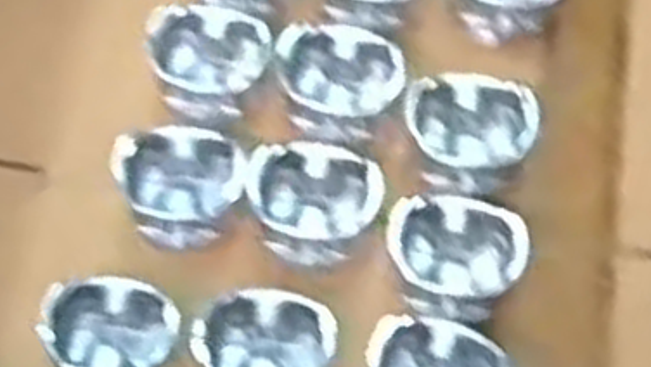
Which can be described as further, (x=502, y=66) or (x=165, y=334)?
(x=502, y=66)

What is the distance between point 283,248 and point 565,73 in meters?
0.224

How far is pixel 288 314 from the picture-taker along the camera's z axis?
72.7 centimetres

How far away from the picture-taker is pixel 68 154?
82.8cm

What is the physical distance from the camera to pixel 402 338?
0.726 metres

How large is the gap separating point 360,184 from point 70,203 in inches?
7.55

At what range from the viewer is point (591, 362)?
756 millimetres

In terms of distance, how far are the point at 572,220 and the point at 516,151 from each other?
0.059 m

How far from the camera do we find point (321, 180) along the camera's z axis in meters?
0.774

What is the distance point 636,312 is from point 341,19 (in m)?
0.275

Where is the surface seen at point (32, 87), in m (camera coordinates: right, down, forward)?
(-0.196, -0.064, 0.845)

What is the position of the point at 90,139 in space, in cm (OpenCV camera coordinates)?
(-15.6, -2.9, 83.7)

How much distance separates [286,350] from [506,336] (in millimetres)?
132

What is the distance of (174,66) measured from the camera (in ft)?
2.687

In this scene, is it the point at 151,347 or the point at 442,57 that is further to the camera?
the point at 442,57

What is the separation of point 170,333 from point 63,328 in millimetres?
64

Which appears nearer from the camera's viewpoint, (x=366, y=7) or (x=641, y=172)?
(x=641, y=172)

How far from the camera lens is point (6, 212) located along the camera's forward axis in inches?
31.99

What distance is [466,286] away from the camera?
0.738m

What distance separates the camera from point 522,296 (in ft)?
2.538

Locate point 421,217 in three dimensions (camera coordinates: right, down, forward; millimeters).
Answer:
(57, 20, 763)
